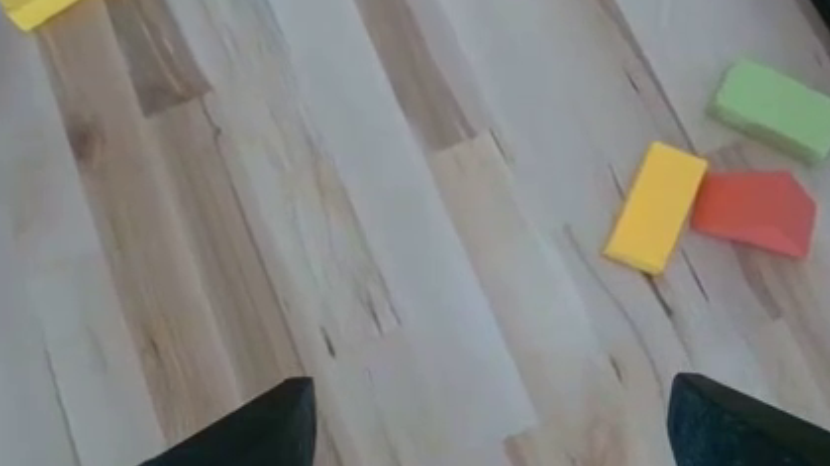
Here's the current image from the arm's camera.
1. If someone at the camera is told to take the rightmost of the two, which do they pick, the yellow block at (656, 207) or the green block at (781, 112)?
the green block
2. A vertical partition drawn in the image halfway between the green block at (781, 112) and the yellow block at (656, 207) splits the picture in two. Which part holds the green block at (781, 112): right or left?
right
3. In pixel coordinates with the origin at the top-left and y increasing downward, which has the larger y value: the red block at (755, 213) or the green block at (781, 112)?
the red block
